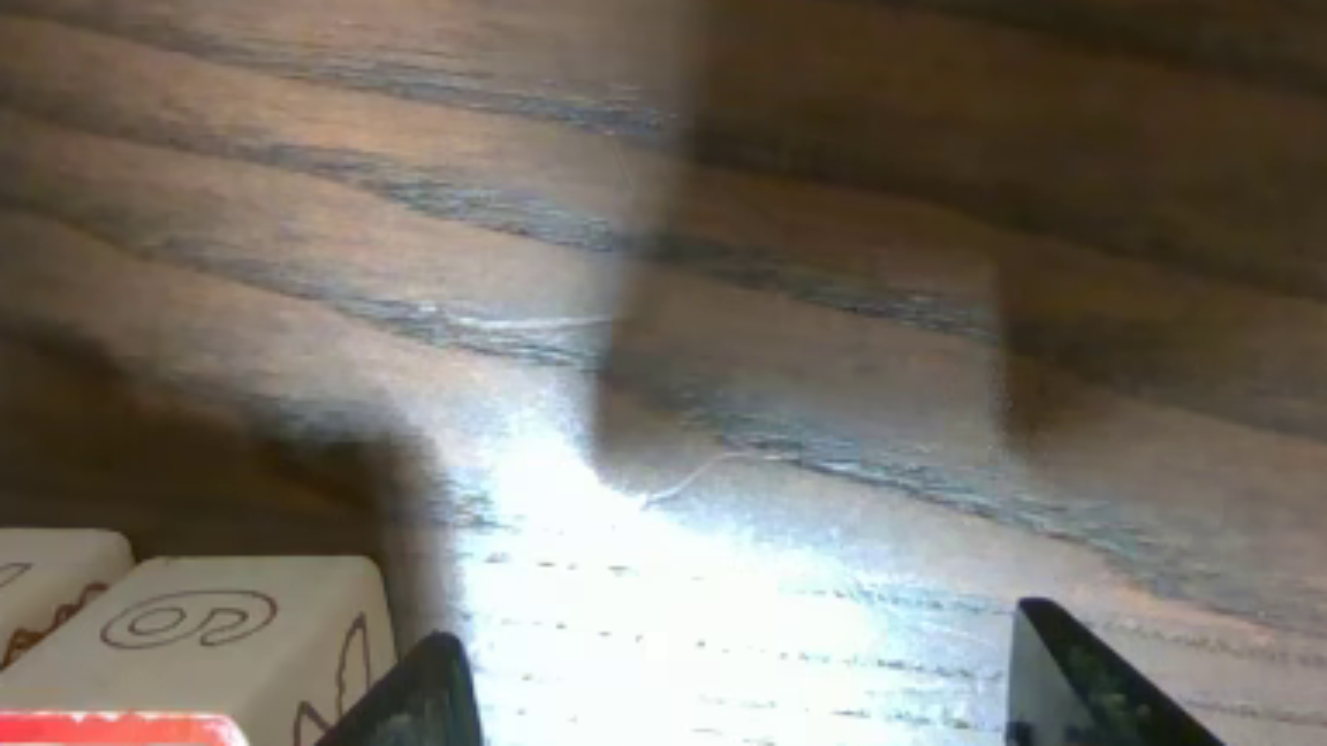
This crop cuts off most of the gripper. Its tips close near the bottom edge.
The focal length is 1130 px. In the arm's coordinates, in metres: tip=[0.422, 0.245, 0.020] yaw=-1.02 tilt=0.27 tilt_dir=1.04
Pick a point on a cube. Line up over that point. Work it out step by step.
Cube: at (126, 740)
Going straight down, the gripper lands at: (742, 586)
Gap right in the picture ≈ -0.052 m
Gap up in the picture ≈ -0.004 m
Picture right, in the arm's axes = (cos(yaw), sin(yaw)) = (cos(-1.02), sin(-1.02)) = (0.523, -0.852)
Picture up, in the arm's axes = (-sin(yaw), cos(yaw)) = (0.852, 0.523)
Move = gap right · picture right + gap up · picture up = -0.052 · (0.523, -0.852) + (-0.004) · (0.852, 0.523) = (-0.031, 0.042) m
New position = tip + move = (0.422, 0.245) + (-0.031, 0.042) = (0.391, 0.287) m
Length of the move = √((-0.031)² + 0.042²) = 0.052 m
Lined up before moving (within 0.02 m)? 0.052 ≥ 0.02, so no
